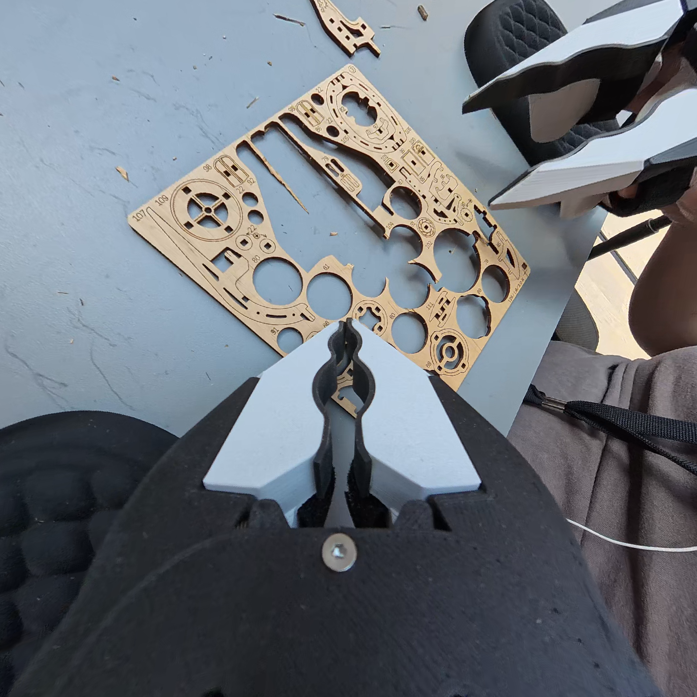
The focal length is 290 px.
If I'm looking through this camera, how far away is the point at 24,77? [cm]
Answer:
11.7 centimetres.
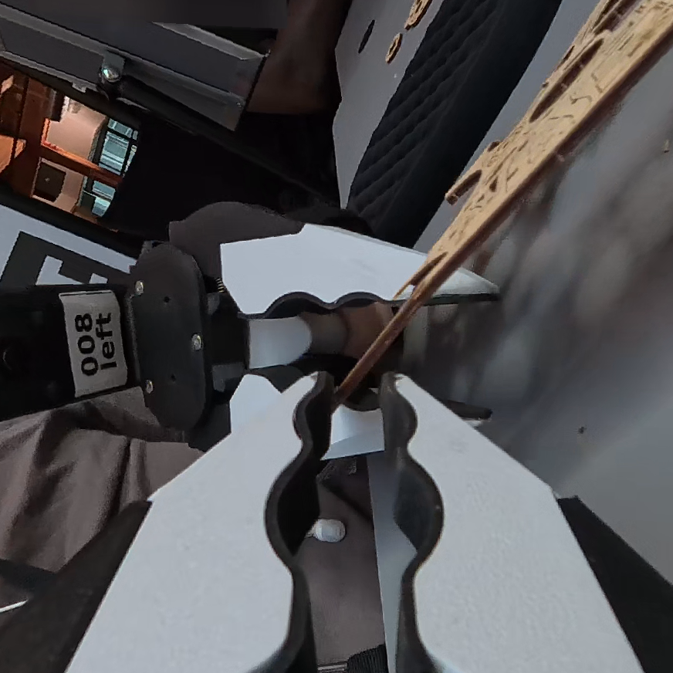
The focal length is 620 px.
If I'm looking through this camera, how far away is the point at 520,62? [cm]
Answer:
29.0 centimetres.
